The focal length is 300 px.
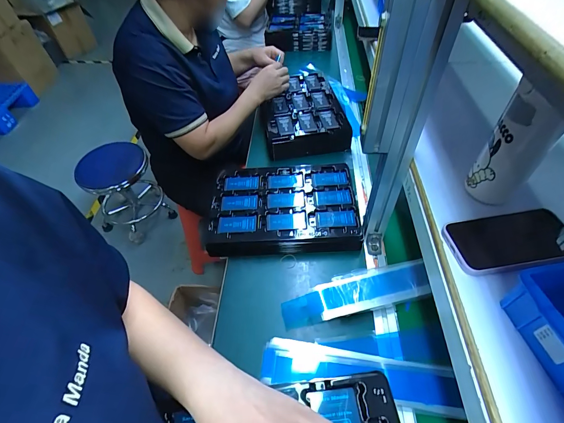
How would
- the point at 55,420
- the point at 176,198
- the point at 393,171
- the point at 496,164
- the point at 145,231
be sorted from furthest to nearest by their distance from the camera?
1. the point at 145,231
2. the point at 176,198
3. the point at 393,171
4. the point at 496,164
5. the point at 55,420

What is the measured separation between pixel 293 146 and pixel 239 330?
484 millimetres

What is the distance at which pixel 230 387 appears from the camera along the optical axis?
10.12 inches

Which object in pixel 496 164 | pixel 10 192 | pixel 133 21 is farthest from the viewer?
pixel 133 21

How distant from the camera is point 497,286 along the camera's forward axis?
34.6cm

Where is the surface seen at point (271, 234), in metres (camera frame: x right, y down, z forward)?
(-0.023, 0.049, 0.638)

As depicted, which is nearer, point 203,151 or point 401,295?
point 401,295

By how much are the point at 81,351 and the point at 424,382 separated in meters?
0.49

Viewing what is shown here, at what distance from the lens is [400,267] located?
585 millimetres

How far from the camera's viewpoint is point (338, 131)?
0.80m

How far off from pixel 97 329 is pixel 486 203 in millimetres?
488

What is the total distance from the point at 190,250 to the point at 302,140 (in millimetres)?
841

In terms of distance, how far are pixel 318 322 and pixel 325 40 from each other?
1084 mm

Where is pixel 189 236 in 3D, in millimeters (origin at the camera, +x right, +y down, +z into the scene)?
(-412, 110, 1345)

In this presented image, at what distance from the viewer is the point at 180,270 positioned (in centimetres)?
158.7

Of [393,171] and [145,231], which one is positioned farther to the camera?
[145,231]

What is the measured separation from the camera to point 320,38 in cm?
120.1

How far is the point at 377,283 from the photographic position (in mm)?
572

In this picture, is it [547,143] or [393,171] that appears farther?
[393,171]

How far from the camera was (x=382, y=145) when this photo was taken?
0.47m

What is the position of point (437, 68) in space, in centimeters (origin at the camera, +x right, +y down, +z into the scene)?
(19.0, -17.5, 37.0)

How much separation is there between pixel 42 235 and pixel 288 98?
0.84 metres

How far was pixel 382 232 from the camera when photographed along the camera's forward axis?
628 mm
